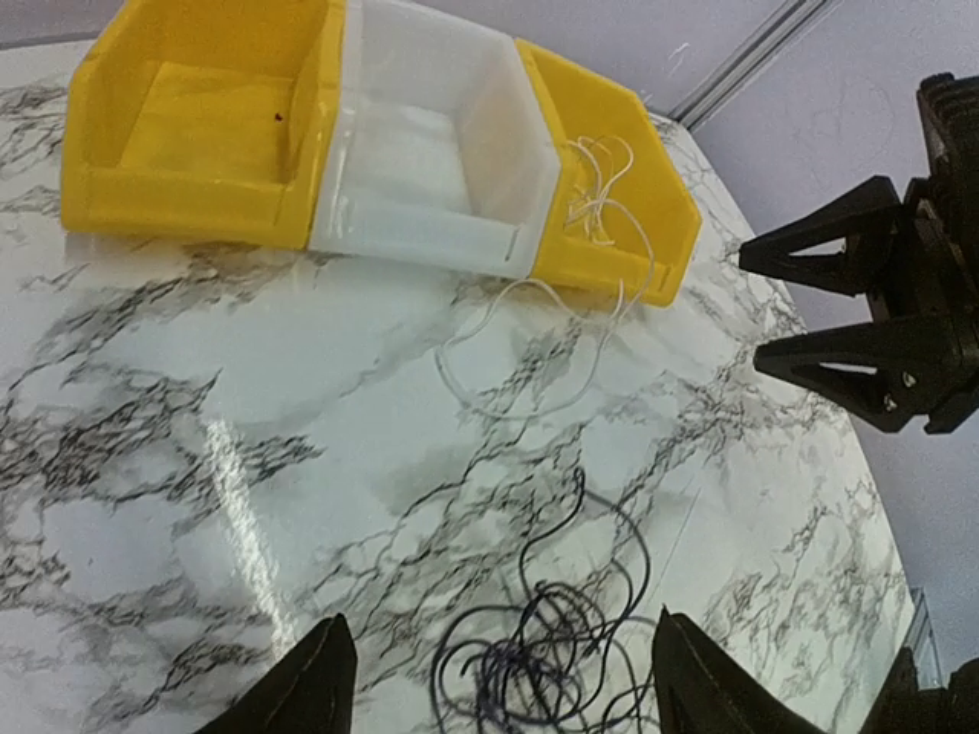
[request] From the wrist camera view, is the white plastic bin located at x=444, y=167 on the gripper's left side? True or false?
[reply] true
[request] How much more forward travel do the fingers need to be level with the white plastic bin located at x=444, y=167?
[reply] 29.5 cm
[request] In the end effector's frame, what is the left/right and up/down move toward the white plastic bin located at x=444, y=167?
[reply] 3.9 cm left / 7.9 cm up
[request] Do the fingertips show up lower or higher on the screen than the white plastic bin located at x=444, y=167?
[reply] lower
